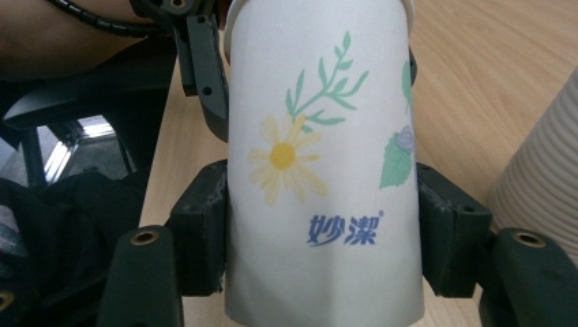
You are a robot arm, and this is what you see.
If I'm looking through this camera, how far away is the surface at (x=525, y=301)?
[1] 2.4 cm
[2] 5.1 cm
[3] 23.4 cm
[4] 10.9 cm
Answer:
[2]
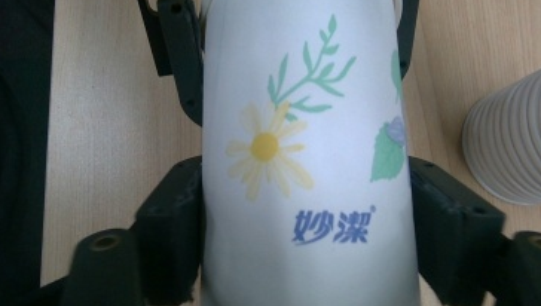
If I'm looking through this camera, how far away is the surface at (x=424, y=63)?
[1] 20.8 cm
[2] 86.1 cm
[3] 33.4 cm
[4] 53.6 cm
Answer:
[1]
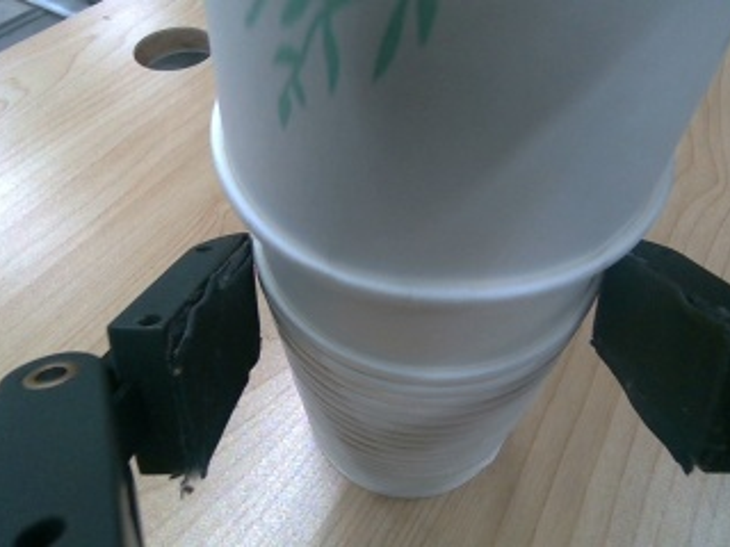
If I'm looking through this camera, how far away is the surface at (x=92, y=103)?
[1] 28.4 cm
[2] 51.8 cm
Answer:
[1]
